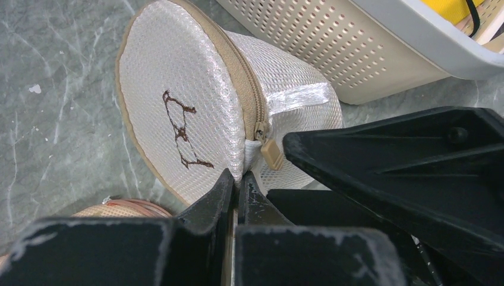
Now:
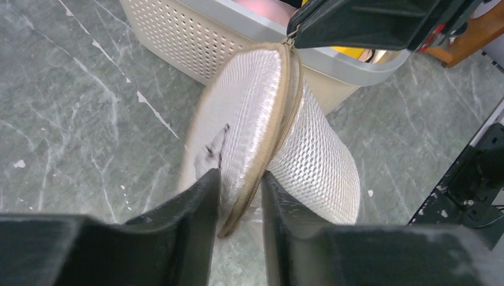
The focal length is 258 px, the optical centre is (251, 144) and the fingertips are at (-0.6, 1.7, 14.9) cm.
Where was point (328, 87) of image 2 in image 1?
[410, 66]
